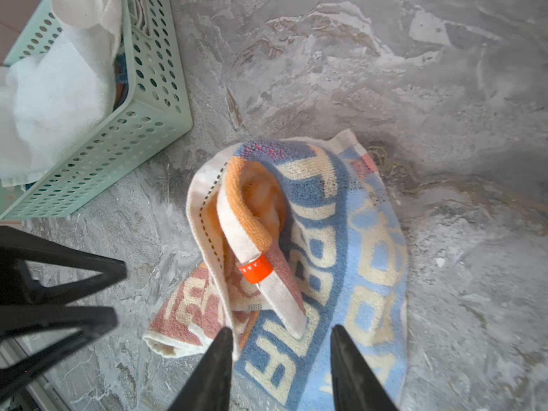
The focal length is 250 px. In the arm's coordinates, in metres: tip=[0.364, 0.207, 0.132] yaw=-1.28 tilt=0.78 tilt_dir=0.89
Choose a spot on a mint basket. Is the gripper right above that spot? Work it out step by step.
Mint basket: at (126, 145)
Where the gripper would land: (279, 340)
Gap right in the image ~ -0.234 m
Gap up in the image ~ 0.134 m
Image right, in the arm's axes = (cos(yaw), sin(yaw)) = (cos(-1.28), sin(-1.28)) = (0.287, -0.958)
Image up, in the arm's axes = (-sin(yaw), cos(yaw)) = (0.958, 0.287)
Move = gap right * image right + gap up * image up = -0.234 * (0.287, -0.958) + 0.134 * (0.958, 0.287) = (0.061, 0.263) m
New position = tip + move = (0.364, 0.207) + (0.061, 0.263) = (0.425, 0.470) m
Distance to move = sqrt(0.061**2 + 0.263**2) = 0.270 m
Lined up (within 0.02 m)? 0.270 >= 0.02, so no
